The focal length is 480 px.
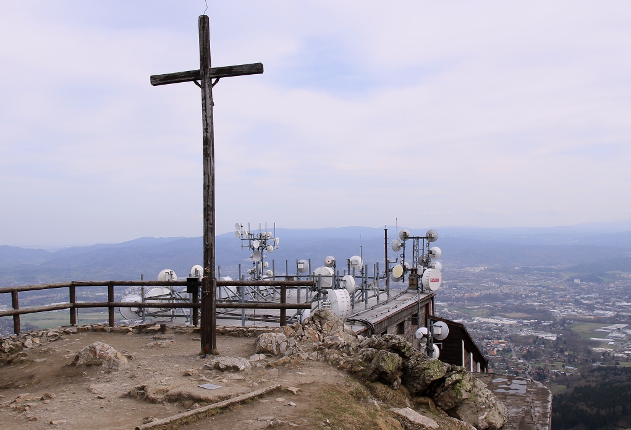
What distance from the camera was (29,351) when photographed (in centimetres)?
999

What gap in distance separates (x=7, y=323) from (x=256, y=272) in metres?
49.8

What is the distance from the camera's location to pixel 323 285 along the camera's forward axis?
68.3 feet

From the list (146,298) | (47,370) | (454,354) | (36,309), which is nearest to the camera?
(47,370)

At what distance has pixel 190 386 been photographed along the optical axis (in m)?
7.16

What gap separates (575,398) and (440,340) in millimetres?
34858

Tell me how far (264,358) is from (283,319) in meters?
2.48

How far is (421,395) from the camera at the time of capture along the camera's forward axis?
26.0ft

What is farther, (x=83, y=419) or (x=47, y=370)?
(x=47, y=370)

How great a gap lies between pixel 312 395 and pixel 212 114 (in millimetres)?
5627

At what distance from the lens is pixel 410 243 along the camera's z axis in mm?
29079

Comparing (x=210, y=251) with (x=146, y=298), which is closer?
(x=210, y=251)

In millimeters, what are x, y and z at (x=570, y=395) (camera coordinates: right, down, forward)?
(27705, 19584, 49935)

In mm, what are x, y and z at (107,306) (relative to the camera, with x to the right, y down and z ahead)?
(-5008, 2232, 11662)

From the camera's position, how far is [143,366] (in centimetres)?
875

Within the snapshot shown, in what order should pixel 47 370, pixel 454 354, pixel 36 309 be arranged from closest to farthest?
pixel 47 370
pixel 36 309
pixel 454 354

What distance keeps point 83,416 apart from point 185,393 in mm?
1299

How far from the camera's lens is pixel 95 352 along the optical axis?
871 centimetres

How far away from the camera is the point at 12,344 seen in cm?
1011

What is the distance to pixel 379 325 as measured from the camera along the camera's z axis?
1927 centimetres

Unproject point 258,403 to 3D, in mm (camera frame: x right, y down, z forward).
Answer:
(-777, 2588, 6490)

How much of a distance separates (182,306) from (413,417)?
6065 millimetres

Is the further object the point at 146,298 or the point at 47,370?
the point at 146,298
